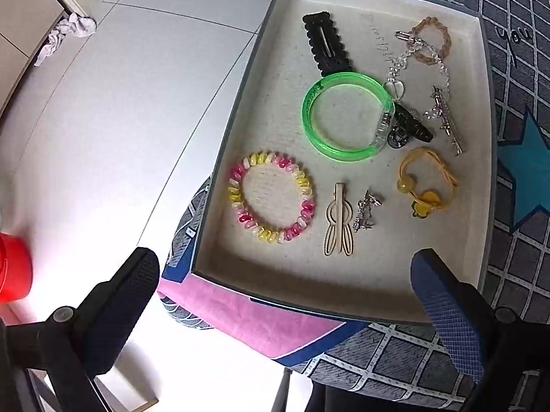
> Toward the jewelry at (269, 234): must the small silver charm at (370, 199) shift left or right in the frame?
left
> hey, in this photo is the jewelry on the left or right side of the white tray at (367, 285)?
left
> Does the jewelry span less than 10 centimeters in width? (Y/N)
Y
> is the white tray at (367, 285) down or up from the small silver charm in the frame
down
